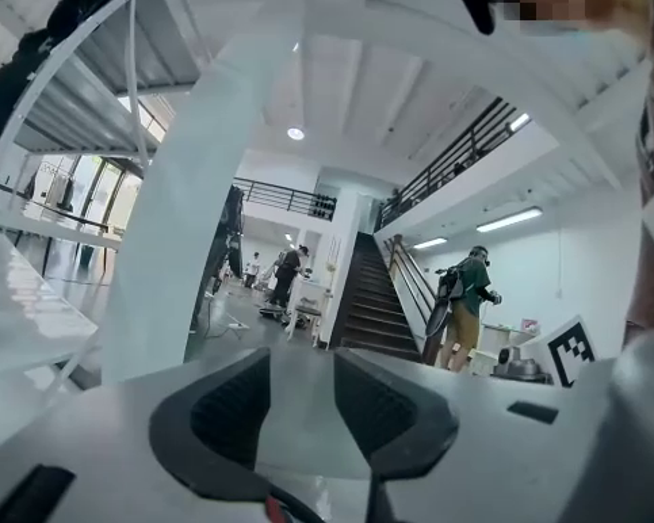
From where the camera sits, does the spot at pixel 199,163 lie nearer than the spot at pixel 313,340?
A. No
B. Yes
-> B
Out of the spot at pixel 469,350 and the spot at pixel 312,411, which one is the farther away?
A. the spot at pixel 312,411
B. the spot at pixel 469,350
-> B
Give me the range from the camera to the spot at pixel 293,205.
A. 11.0 meters
B. 6.5 meters
C. 18.7 meters
-> B
What's the extra depth of the spot at pixel 286,390 beyond the spot at pixel 145,324?
A. 0.2 meters
B. 0.5 meters
C. 0.3 meters
D. 0.8 meters
-> D
Measure the straight-line distance from the spot at pixel 145,324 to the spot at pixel 469,350.
A. 2.7 meters
B. 0.7 meters
C. 1.1 meters
D. 1.7 meters
-> A
